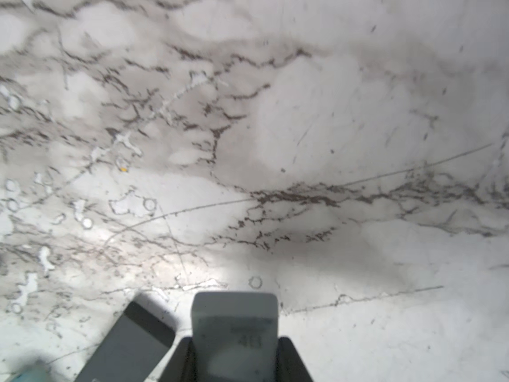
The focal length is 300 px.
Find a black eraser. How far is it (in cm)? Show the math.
Position in the image: (134, 347)
Opposite edges: (102, 342), (148, 375)
Size in the image = sqrt((148 - 102)^2 + (375 - 342)^2) = 57 px
Real size: about 2.4 cm
Distance from the camera = focal length * real size / size in the image = 300 * 2.4 / 57 = 12.6 cm
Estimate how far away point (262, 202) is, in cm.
11.9
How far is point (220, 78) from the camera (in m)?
0.110
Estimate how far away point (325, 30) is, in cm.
10.4
